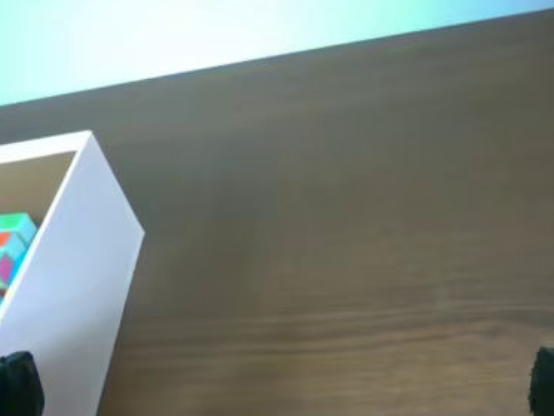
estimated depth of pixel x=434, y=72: 50 cm
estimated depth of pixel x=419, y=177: 39 cm
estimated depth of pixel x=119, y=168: 48 cm
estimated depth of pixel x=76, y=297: 28 cm
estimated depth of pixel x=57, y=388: 25 cm
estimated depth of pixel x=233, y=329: 31 cm
